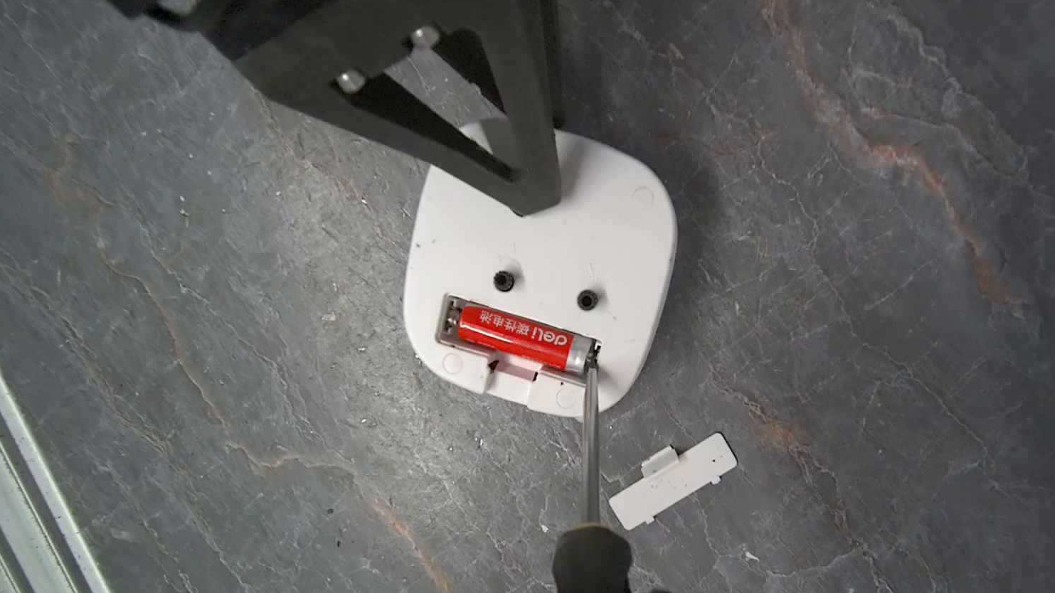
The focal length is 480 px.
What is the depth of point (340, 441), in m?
0.222
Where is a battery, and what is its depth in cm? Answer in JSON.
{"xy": [504, 332], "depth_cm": 17.0}
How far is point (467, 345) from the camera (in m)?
0.174
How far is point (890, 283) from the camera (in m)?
0.201
